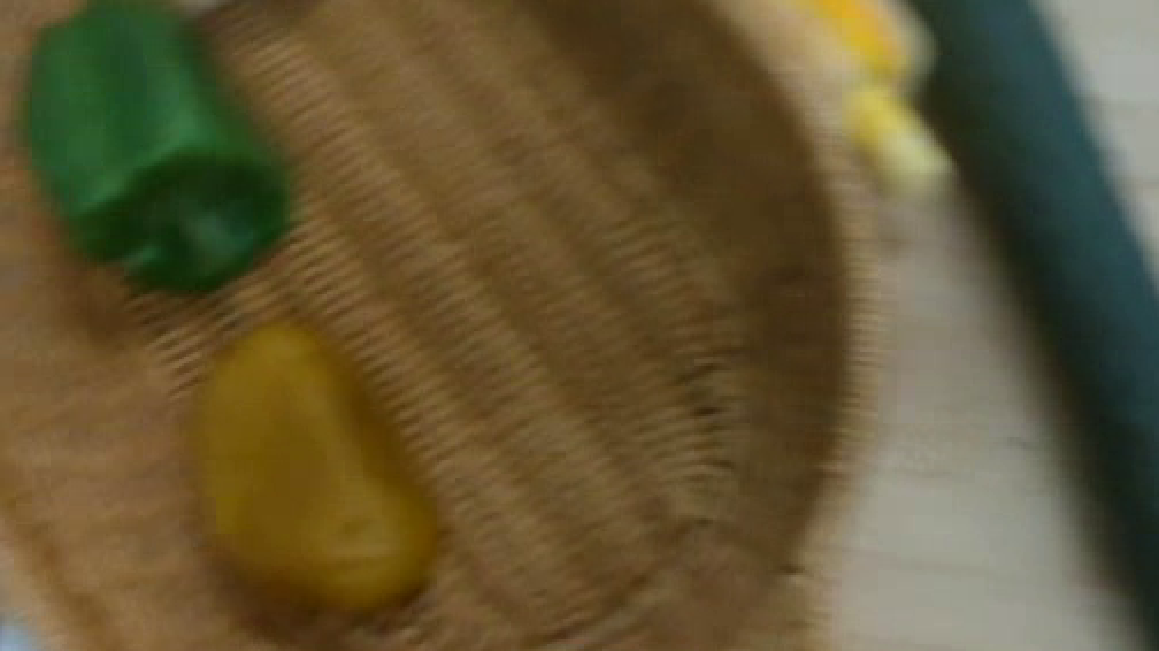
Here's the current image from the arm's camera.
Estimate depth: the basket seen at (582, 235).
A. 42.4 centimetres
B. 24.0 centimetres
A.
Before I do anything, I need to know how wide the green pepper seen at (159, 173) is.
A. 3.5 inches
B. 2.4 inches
B.
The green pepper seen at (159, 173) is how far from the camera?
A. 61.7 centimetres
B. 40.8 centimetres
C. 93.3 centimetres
B.
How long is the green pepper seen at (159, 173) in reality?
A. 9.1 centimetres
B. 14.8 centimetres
A.
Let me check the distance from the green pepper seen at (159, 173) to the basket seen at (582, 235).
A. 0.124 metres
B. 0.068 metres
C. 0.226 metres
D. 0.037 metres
A.
